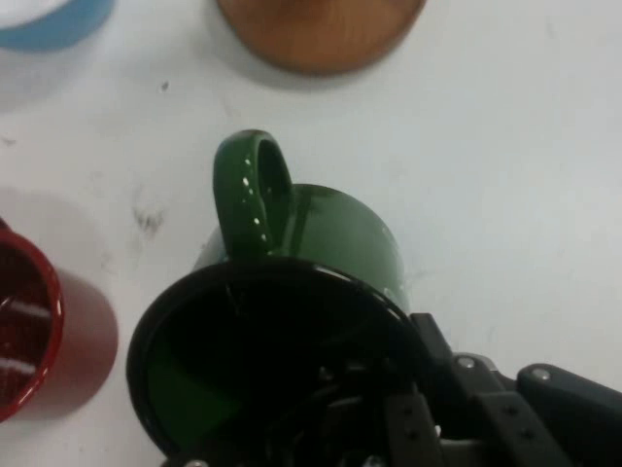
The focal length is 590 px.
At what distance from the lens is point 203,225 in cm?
37.5

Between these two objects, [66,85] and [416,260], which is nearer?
[416,260]

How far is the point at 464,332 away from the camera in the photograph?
1.139 ft

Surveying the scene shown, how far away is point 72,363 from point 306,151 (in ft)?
0.620

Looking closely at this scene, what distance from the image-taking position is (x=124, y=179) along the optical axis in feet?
1.272

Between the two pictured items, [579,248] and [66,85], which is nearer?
[579,248]

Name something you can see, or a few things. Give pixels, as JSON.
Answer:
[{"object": "green mug", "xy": [321, 252]}]

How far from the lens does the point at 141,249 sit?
1.225 ft

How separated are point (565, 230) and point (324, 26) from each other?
206mm

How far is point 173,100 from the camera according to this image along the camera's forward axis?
1.322 ft

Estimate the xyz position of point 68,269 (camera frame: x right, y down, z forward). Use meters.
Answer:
(-0.153, 0.023, 0.373)

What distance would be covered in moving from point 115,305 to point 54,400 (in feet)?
0.235

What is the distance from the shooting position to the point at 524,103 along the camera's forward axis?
0.389m

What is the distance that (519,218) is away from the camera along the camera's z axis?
366 millimetres

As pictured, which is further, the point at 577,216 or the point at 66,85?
the point at 66,85

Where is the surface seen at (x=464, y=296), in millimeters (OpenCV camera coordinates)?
(91, 38, 353)

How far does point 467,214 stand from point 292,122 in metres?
0.130

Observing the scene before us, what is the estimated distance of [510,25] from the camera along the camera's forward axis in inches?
16.03
